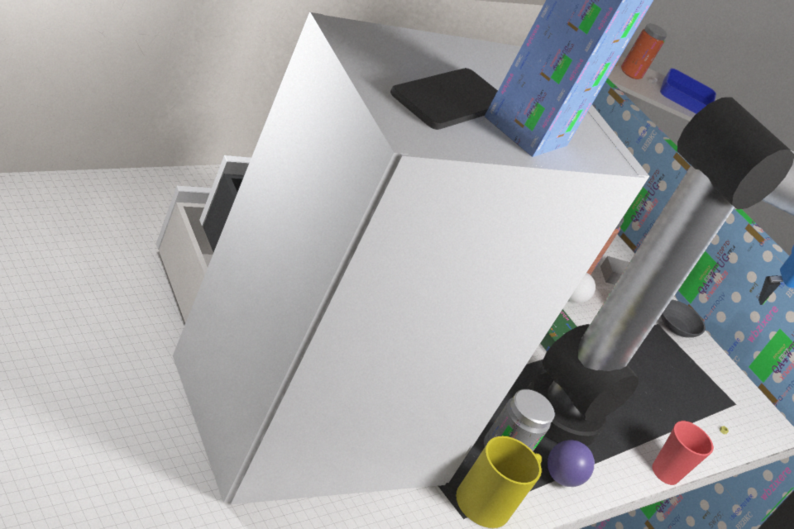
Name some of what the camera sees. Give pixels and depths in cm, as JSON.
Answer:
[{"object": "jar", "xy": [523, 419], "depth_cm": 161.2}, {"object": "cup", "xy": [681, 452], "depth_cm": 173.7}]

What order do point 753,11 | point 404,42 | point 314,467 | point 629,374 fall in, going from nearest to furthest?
point 404,42 < point 314,467 < point 629,374 < point 753,11

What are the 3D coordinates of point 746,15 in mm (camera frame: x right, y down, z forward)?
(1144, -816, 3818)

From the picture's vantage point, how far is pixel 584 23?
3.734 feet

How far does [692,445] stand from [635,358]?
24.7 cm

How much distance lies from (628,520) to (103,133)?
136.8cm

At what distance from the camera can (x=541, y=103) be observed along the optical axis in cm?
119.2

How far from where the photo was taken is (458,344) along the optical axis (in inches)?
53.92

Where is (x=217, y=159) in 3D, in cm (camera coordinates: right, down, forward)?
(-29.9, -17.5, 193.9)

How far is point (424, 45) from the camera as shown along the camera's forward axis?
1316mm

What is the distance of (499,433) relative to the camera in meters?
1.64

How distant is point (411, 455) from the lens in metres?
1.50

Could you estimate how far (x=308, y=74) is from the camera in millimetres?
1262

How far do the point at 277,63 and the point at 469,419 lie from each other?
2.273ft

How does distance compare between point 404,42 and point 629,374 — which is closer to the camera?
point 404,42

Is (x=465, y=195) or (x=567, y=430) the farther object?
(x=567, y=430)

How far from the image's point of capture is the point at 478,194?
1196 millimetres

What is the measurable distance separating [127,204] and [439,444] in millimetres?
627
